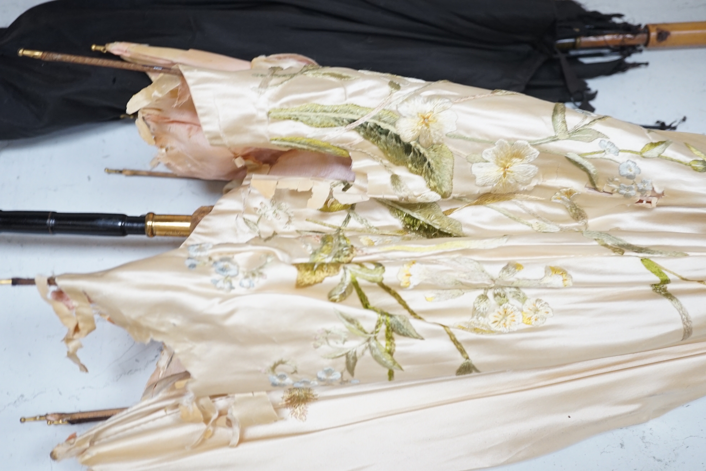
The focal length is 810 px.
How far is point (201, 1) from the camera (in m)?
0.637
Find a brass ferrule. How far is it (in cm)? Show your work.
Position in the image: (167, 225)
Edges: (145, 224), (191, 226)
Span in pixels = sqrt((191 - 145)^2 + (226 - 224)^2) = 46 px
Actual span: about 3.2 cm
Distance = focal length * actual span / span in pixels = 810 * 3.2 / 46 = 56.3 cm
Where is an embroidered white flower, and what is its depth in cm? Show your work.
Position in the image: (506, 166)
Edges: (476, 179), (539, 153)
Span in pixels = sqrt((539 - 476)^2 + (179 - 153)^2) = 68 px
Actual span: about 4.3 cm
Distance = focal length * actual span / span in pixels = 810 * 4.3 / 68 = 51.2 cm
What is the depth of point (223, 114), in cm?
50.7
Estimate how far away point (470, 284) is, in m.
0.473
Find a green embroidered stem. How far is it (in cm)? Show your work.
Position in the image: (449, 332)
Edges: (380, 281), (479, 372)
Span in pixels = sqrt((479 - 380)^2 + (372 - 281)^2) = 134 px
Actual span: about 7.9 cm
Distance = focal length * actual span / span in pixels = 810 * 7.9 / 134 = 47.8 cm
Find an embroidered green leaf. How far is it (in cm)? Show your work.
Position in the image: (382, 138)
Edges: (270, 109), (452, 172)
Span in pixels = sqrt((452 - 270)^2 + (172 - 109)^2) = 193 px
Actual span: about 12.1 cm
Distance = focal length * actual span / span in pixels = 810 * 12.1 / 193 = 50.8 cm
